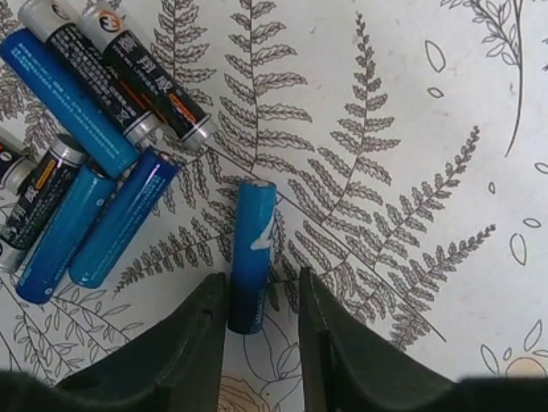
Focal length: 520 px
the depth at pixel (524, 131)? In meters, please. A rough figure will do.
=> Looks like 0.14 m.
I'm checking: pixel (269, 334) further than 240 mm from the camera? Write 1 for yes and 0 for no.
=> 0
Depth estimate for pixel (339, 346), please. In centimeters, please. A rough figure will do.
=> 9 cm or so.
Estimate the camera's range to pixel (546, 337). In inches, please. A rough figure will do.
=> Maybe 6 in.
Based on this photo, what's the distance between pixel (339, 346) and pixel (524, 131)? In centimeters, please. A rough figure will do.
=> It comes to 9 cm.
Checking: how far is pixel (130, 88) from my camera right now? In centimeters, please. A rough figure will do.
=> Somewhere near 13 cm.
